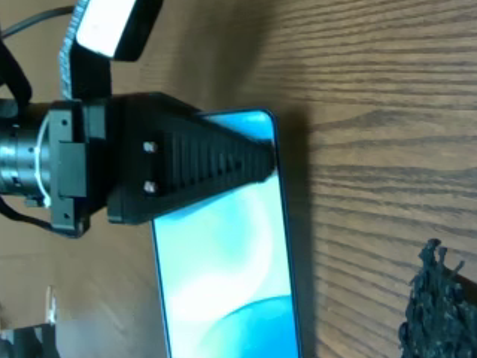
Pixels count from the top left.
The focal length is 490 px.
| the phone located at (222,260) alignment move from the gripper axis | 2.2 centimetres to the right, 11.3 centimetres down |
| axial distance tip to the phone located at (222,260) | 13.4 centimetres |
